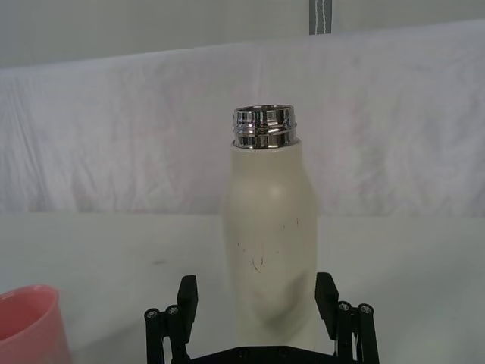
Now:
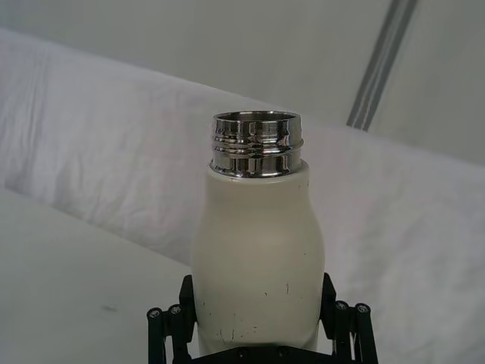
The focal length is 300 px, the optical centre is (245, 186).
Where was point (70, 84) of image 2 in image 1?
[47, 98]
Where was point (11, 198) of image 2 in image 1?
[41, 216]
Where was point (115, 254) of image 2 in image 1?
[147, 226]
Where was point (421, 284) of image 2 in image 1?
[420, 154]
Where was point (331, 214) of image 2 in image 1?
[320, 123]
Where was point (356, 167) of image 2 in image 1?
[327, 71]
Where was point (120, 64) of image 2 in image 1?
[83, 62]
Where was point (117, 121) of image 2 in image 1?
[102, 116]
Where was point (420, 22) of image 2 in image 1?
out of view
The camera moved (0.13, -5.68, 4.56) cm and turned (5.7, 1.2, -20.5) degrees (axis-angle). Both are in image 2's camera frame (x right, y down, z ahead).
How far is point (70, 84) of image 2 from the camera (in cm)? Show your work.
Same point in image 1: (47, 98)
Lens distortion: small
Corrected for the turn = (47, 98) rotated by (-5.7, -1.2, 20.5) degrees = (82, 65)
Parallax in y = 65 − 84 = -19 px
Pixels from centre = 65 − 186 = -121 px
Depth = (focal length × move down − pixels from centre × move ahead) ÷ parallax = (300 × (-5.68) − (-121) × 4.56) ÷ (-19) = (-1704 − (-551.76)) ÷ (-19) = -1152.24 ÷ (-19) = 60.6 cm
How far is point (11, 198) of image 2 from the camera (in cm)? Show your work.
Same point in image 1: (41, 216)
Lens distortion: small
Corrected for the turn = (41, 216) rotated by (-5.7, -1.2, 20.5) degrees = (28, 170)
Parallax in y = 170 − 198 = -28 px
Pixels from centre = 170 − 186 = -16 px
Depth = (focal length × move down − pixels from centre × move ahead) ÷ parallax = (300 × (-5.68) − (-16) × 4.56) ÷ (-28) = (-1704 − (-72.96)) ÷ (-28) = -1631.04 ÷ (-28) = 58.3 cm
